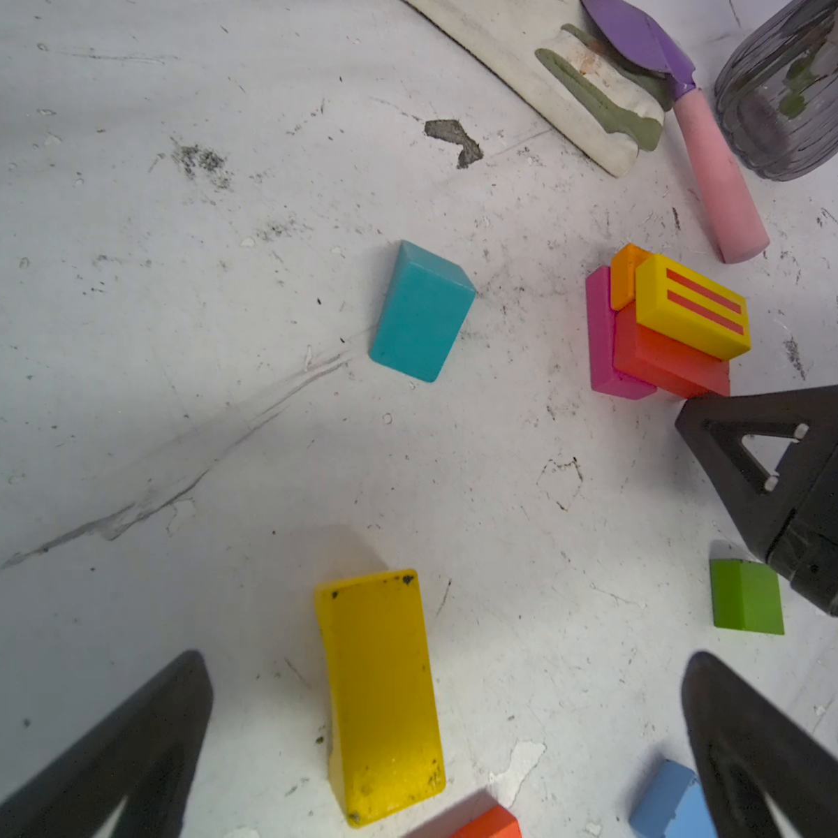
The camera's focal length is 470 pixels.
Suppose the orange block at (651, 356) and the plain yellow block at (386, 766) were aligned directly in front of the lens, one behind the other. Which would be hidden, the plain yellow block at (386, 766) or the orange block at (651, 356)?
The orange block
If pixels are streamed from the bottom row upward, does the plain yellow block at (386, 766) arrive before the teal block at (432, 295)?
Yes
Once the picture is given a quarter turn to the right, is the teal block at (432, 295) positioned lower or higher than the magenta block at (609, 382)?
Higher
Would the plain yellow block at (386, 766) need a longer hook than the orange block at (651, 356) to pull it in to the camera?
No
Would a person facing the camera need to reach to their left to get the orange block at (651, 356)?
Yes
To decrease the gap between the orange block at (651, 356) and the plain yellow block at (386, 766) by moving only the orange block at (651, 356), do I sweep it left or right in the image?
Left
